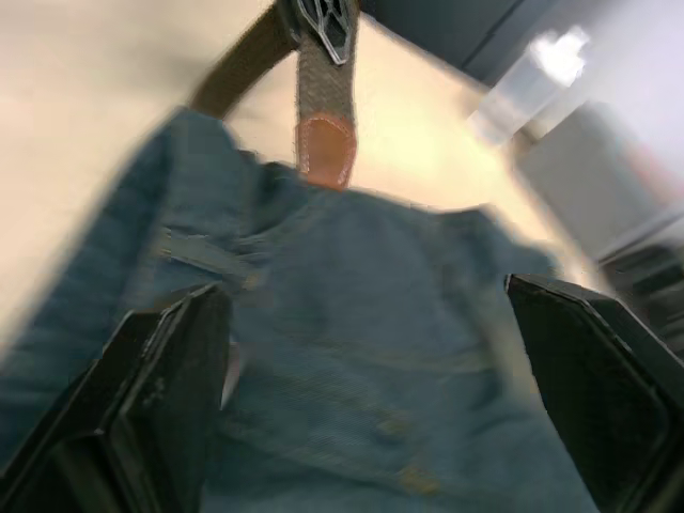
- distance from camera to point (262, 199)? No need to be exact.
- 28 centimeters
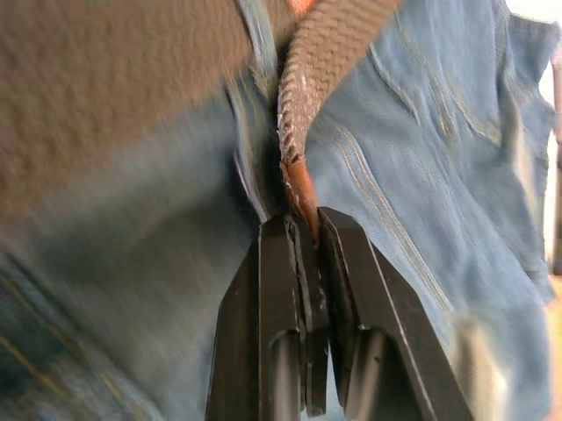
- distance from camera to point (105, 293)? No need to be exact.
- 9 centimeters
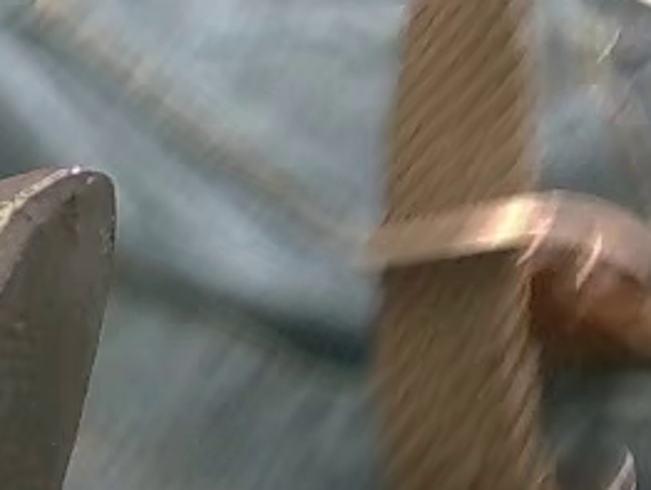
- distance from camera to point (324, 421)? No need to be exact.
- 21 centimeters
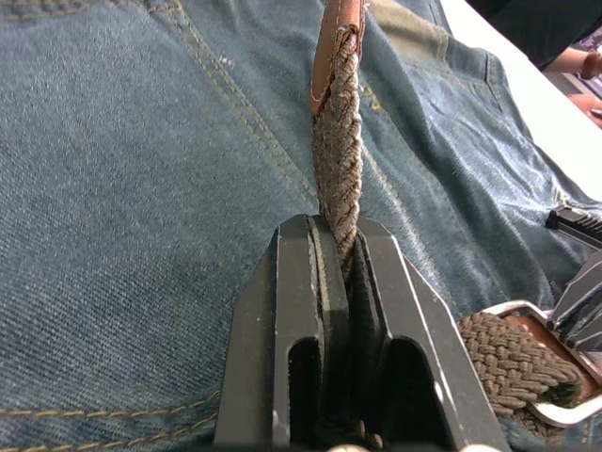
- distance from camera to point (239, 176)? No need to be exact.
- 14 centimeters
